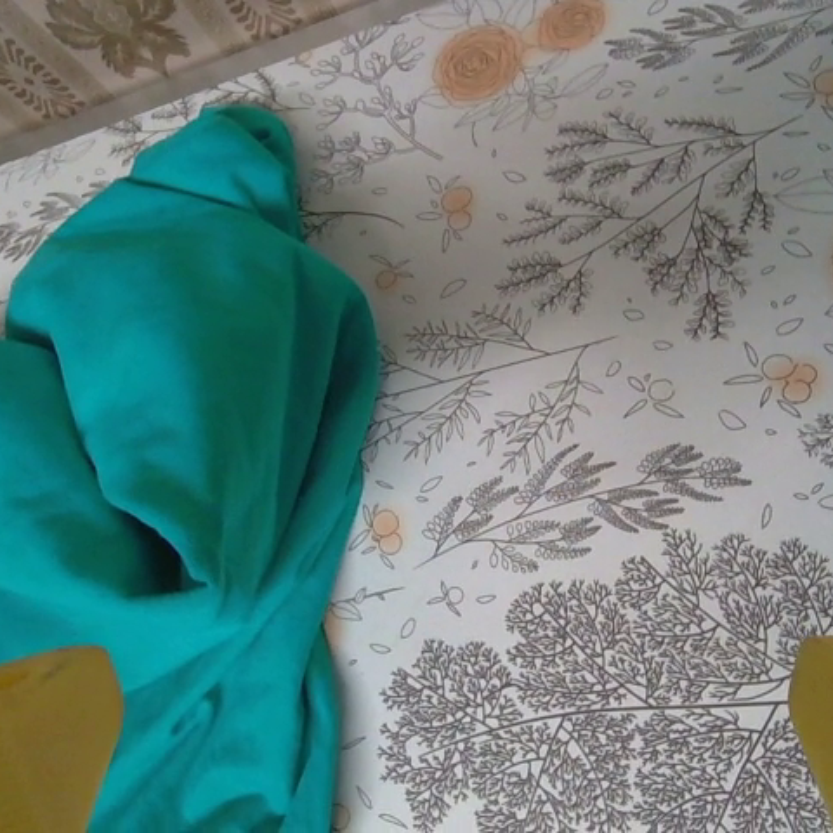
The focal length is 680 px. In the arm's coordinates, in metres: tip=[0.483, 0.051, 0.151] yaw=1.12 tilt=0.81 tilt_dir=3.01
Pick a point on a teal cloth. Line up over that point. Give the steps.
Teal cloth: pixel (127, 478)
Spot straight below the gripper: (586, 654)
Offset right in the picture ≈ -0.101 m
Offset up in the picture ≈ 0.046 m
Picture right, in the arm's axes = (cos(yaw), sin(yaw)) = (cos(1.12), sin(1.12)) = (0.436, 0.900)
Picture up, in the arm's axes = (-sin(yaw), cos(yaw)) = (-0.900, 0.436)
Move = offset right · picture right + offset up · picture up = -0.101 · (0.436, 0.900) + 0.046 · (-0.900, 0.436) = (-0.085, -0.071) m
Target = tip + move = (0.483, 0.051) + (-0.085, -0.071) = (0.398, -0.020) m
Distance to move = √((-0.085)² + (-0.071)²) = 0.111 m
Lined up to begin with (within 0.02 m)? 0.111 ≥ 0.02, so no
